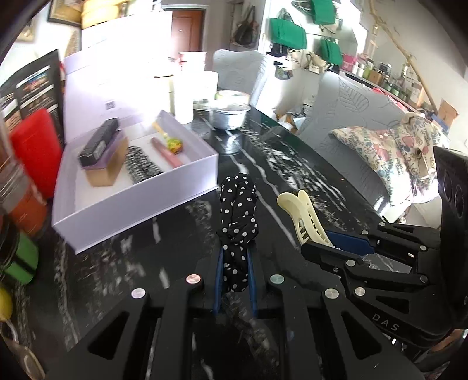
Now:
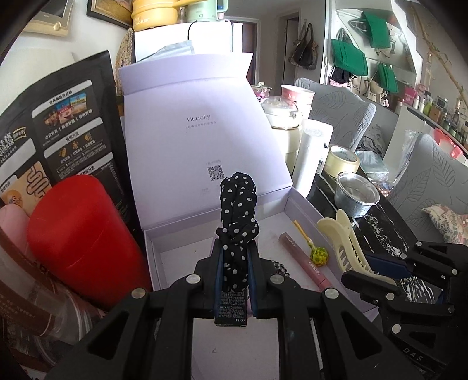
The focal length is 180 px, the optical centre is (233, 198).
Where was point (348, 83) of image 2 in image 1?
[286, 57]
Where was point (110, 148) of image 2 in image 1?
[56, 101]
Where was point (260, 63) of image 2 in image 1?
[207, 44]
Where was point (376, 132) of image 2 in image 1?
[316, 100]
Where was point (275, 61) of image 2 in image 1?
[220, 43]
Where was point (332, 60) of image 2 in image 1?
[270, 36]
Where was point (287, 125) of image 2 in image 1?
[165, 73]
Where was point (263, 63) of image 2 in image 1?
[209, 45]
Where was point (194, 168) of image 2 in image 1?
[98, 105]
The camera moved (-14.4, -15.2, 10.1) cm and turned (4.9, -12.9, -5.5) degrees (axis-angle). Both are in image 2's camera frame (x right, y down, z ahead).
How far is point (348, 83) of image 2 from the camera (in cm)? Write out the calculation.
Same point in image 1: (286, 57)
Lens distortion: too large to triangulate
Estimated depth ≈ 127.6 cm
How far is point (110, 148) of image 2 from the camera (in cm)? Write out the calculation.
Same point in image 1: (56, 101)
Lens distortion: too large to triangulate
Estimated depth ≈ 18.0 cm
